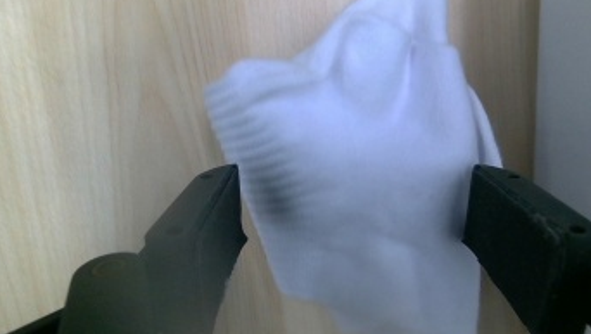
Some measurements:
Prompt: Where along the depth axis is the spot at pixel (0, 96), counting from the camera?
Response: 13.5 centimeters

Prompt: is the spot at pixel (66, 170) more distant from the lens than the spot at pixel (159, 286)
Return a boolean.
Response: True

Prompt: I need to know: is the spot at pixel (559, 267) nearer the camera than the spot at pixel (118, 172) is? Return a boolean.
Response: True

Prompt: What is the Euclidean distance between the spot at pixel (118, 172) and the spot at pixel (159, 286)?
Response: 8.7 centimeters

